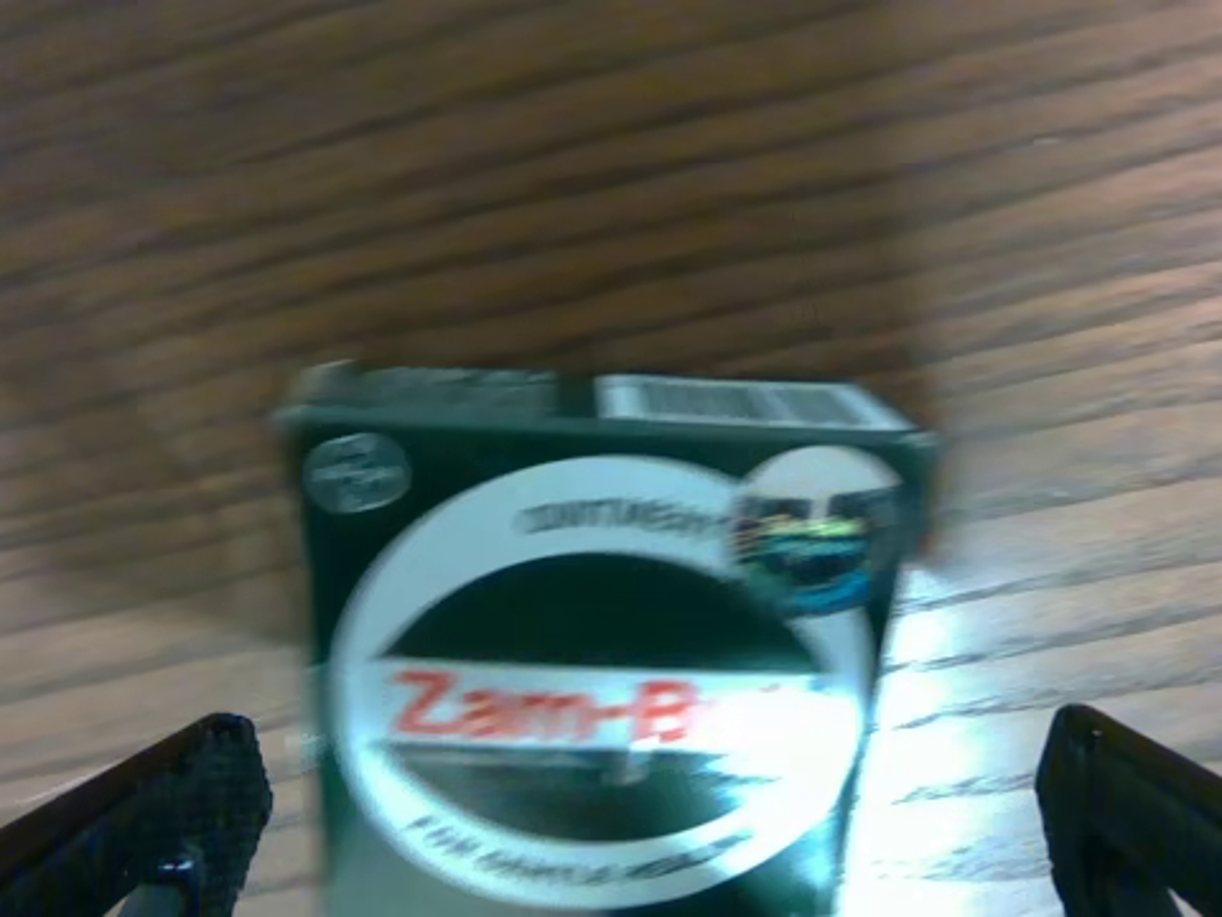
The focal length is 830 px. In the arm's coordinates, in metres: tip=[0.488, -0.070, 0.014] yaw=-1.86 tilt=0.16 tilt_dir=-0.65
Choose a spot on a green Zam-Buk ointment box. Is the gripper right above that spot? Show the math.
Green Zam-Buk ointment box: at (607, 546)
Where the gripper would land: (623, 753)
Offset right in the picture: about -0.001 m
Offset up in the picture: about 0.029 m
Picture right, in the arm's axes = (cos(yaw), sin(yaw)) = (cos(-1.86), sin(-1.86)) = (-0.285, -0.958)
Picture up, in the arm's axes = (-sin(yaw), cos(yaw)) = (0.958, -0.285)
Move = offset right * picture right + offset up * picture up = -0.001 * (-0.285, -0.958) + 0.029 * (0.958, -0.285) = (0.028, -0.007) m
Target = tip + move = (0.488, -0.070) + (0.028, -0.007) = (0.516, -0.077) m
Length of the move = sqrt(0.028^2 + (-0.007)^2) = 0.029 m
Lined up (within 0.02 m)? 0.029 >= 0.02, so no
